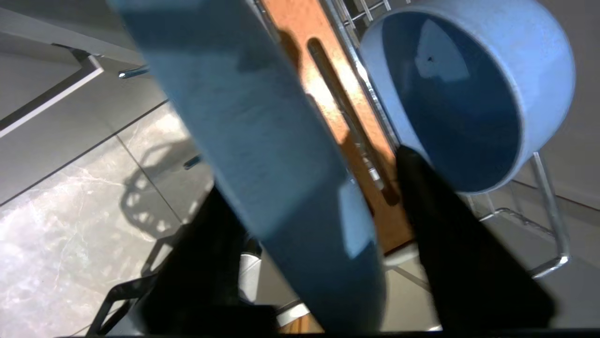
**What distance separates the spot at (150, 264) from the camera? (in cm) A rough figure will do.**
Around 83 cm.

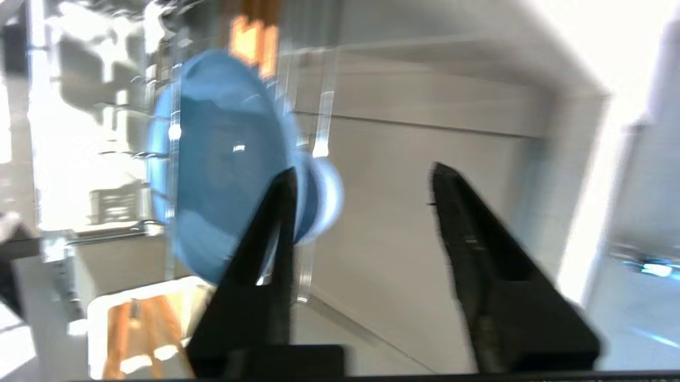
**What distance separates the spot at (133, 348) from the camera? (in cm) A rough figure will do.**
Around 33 cm.

